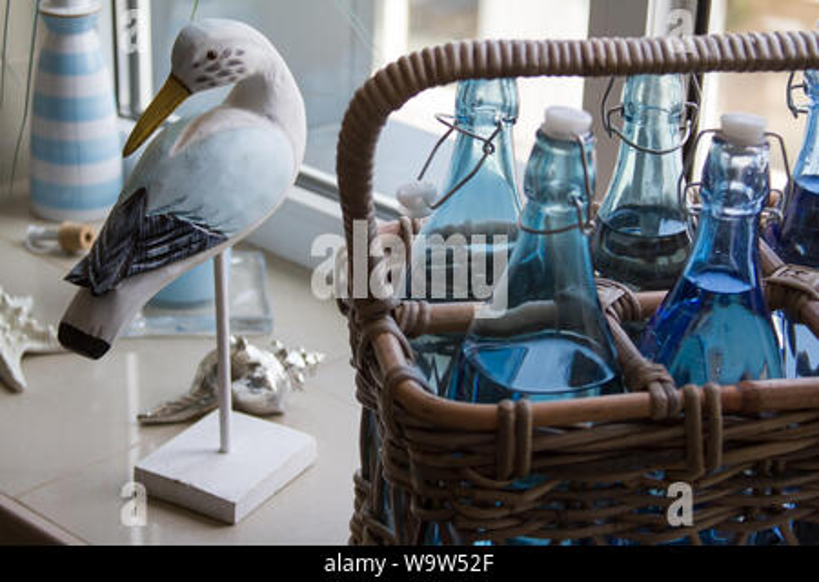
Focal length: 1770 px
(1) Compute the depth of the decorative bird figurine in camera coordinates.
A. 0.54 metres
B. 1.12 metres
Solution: B
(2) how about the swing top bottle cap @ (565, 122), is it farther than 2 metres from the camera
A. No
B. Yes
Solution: A
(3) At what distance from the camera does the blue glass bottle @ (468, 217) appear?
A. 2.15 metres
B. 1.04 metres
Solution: B
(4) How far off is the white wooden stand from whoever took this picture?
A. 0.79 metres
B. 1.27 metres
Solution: B
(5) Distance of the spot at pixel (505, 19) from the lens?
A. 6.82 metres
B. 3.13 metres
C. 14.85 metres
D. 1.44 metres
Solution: D
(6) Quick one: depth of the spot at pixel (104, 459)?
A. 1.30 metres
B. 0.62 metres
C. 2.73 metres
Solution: A
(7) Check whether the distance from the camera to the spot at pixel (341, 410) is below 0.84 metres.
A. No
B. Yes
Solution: A
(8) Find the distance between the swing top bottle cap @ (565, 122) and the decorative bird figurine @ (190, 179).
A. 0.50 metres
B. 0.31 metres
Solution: B
